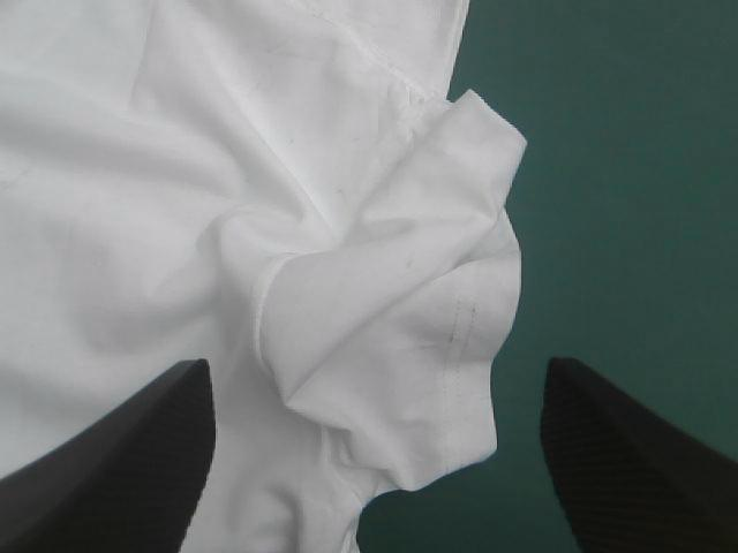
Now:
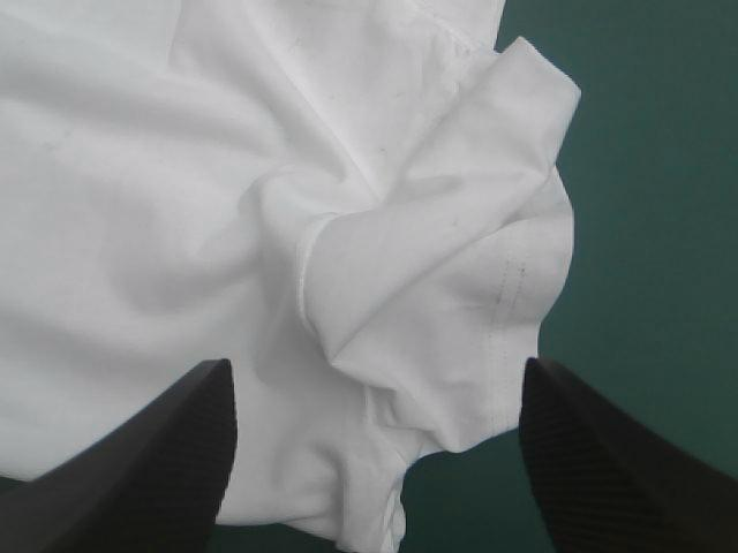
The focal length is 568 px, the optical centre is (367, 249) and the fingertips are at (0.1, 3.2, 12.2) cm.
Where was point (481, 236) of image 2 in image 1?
[434, 277]
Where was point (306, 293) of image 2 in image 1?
[262, 333]
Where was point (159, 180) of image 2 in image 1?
[117, 219]
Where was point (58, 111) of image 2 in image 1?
[15, 149]
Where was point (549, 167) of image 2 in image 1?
[498, 211]
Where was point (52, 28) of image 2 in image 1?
[13, 68]
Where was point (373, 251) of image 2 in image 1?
[328, 292]
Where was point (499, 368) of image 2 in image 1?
[453, 405]
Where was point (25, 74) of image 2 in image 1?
out of view
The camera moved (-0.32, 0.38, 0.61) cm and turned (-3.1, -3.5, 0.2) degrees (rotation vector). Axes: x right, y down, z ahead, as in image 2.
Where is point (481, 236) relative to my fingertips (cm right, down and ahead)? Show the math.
Same point in image 1: (434, 277)
Lens distortion: small
Without the rotation = (434, 277) rotated by (3.1, 3.5, -0.2) degrees = (469, 246)
Parallax in x = 469 - 481 = -12 px
Pixels from centre = 469 - 367 = 102 px
Depth = (focal length * move right - pixels from centre * move ahead) / parallax = (568 * (-0.32) - 102 * 0.61) / (-12) = (-181.76 - 62.22) / (-12) = -243.98 / (-12) = 20.3 cm
Right of the camera = (x - centre x) * depth / focal length = (481 - 367) * 20.3 / 568 = 4.1 cm
Down from the camera = (y - centre y) * depth / focal length = (236 - 249) * 20.3 / 568 = -0.5 cm
Offset = (right, down, depth) - fingertips = (4.1, -0.5, 20.3) - (0.1, 3.2, 12.2) = (4.0, -3.7, 8.1) cm
Between the fingers? no
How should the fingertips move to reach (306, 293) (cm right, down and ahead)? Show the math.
Same point in image 1: (262, 333)
Lens distortion: small
Without the rotation = (262, 333) rotated by (3.1, 3.5, -0.2) degrees = (298, 301)
Parallax in x = 298 - 306 = -8 px, too small to triangulate
Depth by eye: about 20.7 cm
Right of the camera = (x - centre x) * depth / focal length = (306 - 367) * 20.7 / 568 = -2.2 cm
Down from the camera = (y - centre y) * depth / focal length = (293 - 249) * 20.7 / 568 = 1.6 cm
Offset = (right, down, depth) - fingertips = (-2.2, 1.6, 20.7) - (0.1, 3.2, 12.2) = (-2.3, -1.6, 8.5) cm
Between the fingers? no
